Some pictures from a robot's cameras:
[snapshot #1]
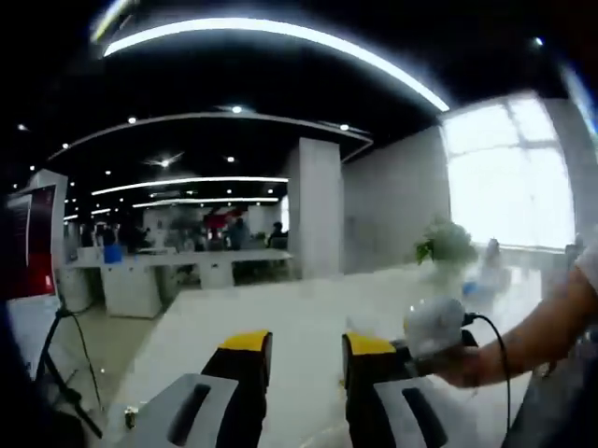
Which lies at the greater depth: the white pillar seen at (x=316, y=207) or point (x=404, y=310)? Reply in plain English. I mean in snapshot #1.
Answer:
That would be the white pillar seen at (x=316, y=207).
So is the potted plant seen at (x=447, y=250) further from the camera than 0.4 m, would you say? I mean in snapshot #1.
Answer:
Yes
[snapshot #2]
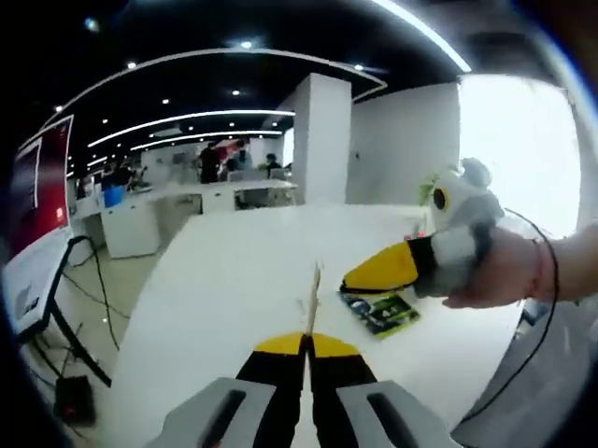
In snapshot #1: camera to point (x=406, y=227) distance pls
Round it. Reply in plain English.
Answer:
Maybe 2.6 m.
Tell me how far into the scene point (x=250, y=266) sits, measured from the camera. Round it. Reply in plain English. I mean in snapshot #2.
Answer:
It's roughly 0.5 m from the lens.
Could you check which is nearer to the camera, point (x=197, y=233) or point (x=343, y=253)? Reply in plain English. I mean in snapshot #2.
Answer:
Looks like point (x=343, y=253).
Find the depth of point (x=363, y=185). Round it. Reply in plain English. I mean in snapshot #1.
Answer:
It's about 3.4 m away.
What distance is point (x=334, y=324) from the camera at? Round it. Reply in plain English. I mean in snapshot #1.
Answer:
It's roughly 0.6 m from the lens.
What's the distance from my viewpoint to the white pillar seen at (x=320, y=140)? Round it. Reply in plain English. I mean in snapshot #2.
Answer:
Looks like 2.6 m.
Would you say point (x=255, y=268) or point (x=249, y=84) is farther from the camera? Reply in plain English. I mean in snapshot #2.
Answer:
Point (x=249, y=84).
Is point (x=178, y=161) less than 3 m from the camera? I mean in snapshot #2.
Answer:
No
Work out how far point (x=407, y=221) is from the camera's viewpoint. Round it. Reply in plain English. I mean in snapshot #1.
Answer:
2.6 m, roughly.
